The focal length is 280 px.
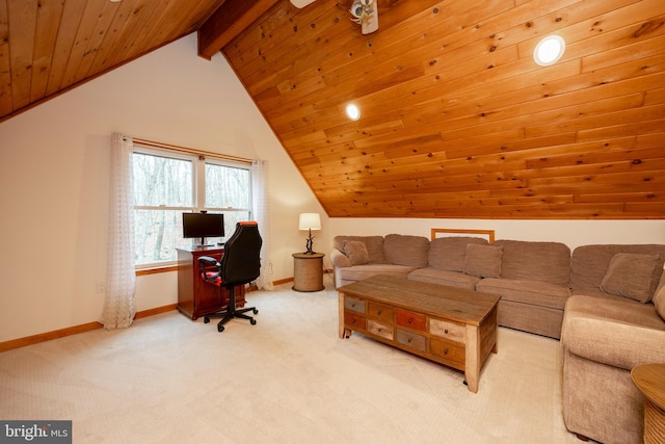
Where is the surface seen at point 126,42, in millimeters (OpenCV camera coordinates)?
(-1910, -1664, 2580)

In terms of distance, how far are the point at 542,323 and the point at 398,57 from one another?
2868 mm

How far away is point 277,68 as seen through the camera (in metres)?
3.45

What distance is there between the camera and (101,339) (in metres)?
2.65

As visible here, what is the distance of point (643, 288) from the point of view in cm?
230

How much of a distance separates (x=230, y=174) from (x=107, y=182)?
5.01 ft

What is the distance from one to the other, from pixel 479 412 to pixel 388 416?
0.55m

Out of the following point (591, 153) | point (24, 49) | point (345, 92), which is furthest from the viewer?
point (345, 92)

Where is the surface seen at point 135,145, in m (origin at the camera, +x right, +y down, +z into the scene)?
(-2.22, -0.87, 3.15)

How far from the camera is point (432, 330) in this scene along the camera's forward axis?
2043 millimetres

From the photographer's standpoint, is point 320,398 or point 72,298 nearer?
point 320,398

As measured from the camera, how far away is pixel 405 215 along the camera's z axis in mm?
4520

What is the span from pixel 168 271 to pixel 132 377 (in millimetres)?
1617

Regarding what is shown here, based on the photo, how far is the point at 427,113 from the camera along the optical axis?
286 cm

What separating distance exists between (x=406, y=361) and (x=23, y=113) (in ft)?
13.1

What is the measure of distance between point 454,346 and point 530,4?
7.93ft

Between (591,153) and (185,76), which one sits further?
(185,76)

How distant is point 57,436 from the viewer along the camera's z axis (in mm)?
1489

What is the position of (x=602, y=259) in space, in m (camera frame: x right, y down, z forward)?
(2.72, 0.38, 2.81)

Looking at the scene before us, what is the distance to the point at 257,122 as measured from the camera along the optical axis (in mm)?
4277

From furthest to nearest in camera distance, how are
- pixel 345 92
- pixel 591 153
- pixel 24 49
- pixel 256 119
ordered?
1. pixel 256 119
2. pixel 345 92
3. pixel 591 153
4. pixel 24 49

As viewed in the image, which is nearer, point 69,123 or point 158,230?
point 69,123

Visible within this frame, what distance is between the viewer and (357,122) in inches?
133
